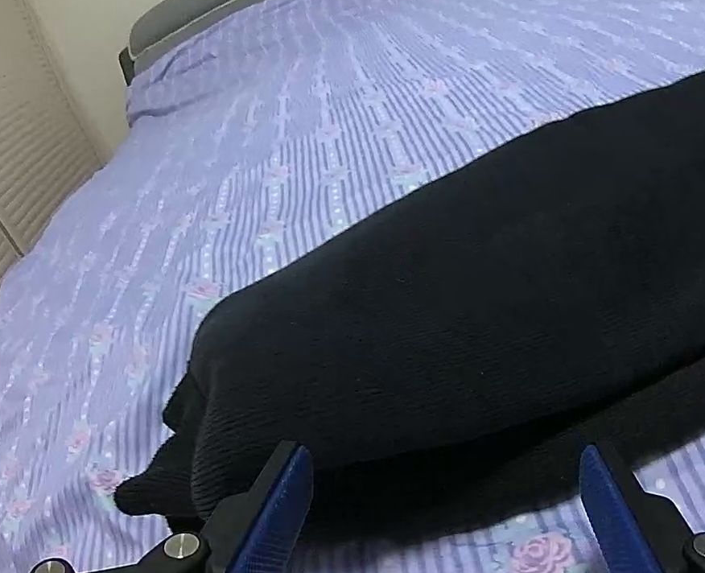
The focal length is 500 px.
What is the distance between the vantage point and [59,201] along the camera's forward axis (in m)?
1.888

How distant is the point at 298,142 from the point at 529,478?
0.397 metres

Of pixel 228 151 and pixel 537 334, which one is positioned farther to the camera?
pixel 228 151

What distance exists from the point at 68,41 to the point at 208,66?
4.256ft

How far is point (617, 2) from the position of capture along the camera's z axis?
0.539 meters

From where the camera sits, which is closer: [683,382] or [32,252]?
[683,382]

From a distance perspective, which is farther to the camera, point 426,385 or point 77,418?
point 77,418

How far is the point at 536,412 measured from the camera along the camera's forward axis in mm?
147

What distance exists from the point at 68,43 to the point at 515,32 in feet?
7.949

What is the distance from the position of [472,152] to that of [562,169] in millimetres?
148

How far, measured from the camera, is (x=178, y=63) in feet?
4.961

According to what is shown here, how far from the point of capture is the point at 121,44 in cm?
204.8

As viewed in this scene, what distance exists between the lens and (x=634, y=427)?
150 millimetres

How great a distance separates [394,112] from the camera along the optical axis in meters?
0.433

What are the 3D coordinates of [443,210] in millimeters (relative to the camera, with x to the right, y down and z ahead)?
(34, -29, 184)

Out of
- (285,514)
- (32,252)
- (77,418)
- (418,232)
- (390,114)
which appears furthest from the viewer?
(32,252)

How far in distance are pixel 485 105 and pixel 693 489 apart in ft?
1.075

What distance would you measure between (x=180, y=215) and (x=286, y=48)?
796 millimetres

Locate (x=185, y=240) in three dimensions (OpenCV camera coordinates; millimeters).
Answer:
(-146, -41, 413)

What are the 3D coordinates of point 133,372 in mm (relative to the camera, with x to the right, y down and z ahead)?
(-146, 53, 303)

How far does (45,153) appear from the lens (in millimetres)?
1860

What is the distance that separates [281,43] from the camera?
122.0cm

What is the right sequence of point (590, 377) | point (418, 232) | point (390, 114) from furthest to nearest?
point (390, 114) → point (418, 232) → point (590, 377)
